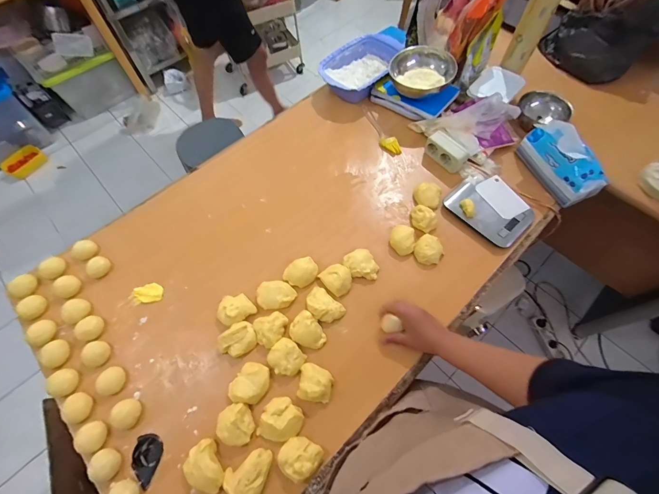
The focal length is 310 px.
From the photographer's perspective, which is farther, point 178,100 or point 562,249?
point 178,100

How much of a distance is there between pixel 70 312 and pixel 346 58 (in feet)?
3.233

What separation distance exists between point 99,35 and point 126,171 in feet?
2.785

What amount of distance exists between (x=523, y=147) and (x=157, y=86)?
88.76 inches

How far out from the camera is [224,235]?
747 millimetres

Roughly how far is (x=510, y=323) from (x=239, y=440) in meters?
1.211

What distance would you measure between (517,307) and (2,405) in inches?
83.95

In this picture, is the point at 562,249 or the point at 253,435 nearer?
the point at 253,435

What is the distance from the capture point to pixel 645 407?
119.2cm

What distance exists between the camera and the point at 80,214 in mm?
1654

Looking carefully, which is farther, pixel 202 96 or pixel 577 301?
pixel 202 96

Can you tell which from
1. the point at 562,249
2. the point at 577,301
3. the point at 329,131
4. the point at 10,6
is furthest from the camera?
the point at 10,6

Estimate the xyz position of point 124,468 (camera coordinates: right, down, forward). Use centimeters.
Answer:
(-34.7, 37.7, 52.7)

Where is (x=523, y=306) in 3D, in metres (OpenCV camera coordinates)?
(0.838, 0.254, 1.324)

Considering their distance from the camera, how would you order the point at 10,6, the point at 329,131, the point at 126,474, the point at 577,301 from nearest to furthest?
1. the point at 126,474
2. the point at 329,131
3. the point at 577,301
4. the point at 10,6

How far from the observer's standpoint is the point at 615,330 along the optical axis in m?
1.208

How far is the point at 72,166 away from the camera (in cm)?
178.9

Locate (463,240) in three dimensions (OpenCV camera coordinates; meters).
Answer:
(0.306, -0.015, 0.697)

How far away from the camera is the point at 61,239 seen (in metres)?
1.587

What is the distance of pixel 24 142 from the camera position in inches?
70.49

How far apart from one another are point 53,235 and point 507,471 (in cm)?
208.7

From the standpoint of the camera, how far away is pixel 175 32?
6.468ft

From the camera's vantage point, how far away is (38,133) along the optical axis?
1.827m
